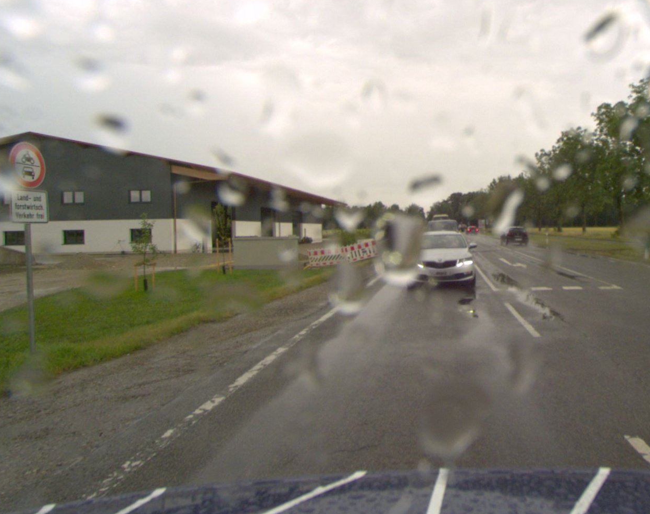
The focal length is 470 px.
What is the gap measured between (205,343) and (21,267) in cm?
2736

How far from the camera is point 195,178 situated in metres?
49.7

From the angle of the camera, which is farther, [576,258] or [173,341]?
[576,258]

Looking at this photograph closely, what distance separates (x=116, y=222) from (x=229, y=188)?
13.1 m

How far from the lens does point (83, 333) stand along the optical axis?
38.8ft

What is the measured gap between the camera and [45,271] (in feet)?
97.9

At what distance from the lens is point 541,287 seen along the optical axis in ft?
36.6

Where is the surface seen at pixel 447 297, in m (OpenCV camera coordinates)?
(2.95, 0.96, 10.91)

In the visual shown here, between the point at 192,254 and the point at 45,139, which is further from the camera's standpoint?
the point at 45,139

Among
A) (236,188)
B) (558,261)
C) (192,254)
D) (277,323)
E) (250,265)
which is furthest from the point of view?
(236,188)

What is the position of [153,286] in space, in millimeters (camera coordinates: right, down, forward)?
(-6106, 1071, 20585)

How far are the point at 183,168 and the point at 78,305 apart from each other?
30.7 meters

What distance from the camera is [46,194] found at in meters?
48.3

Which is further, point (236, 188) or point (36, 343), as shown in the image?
point (236, 188)

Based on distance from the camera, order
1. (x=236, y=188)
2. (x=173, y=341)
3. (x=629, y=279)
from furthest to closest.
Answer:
(x=236, y=188), (x=629, y=279), (x=173, y=341)

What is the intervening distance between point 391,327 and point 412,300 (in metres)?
2.93

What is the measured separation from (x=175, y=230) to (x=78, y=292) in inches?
1065

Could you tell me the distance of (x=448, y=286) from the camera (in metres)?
11.9

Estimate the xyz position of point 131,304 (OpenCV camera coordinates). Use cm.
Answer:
(-545, 138, 1638)

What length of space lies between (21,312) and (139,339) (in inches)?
292

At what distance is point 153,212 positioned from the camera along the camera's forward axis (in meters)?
46.7

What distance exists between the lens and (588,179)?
4008cm

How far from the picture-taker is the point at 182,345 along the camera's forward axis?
331 inches
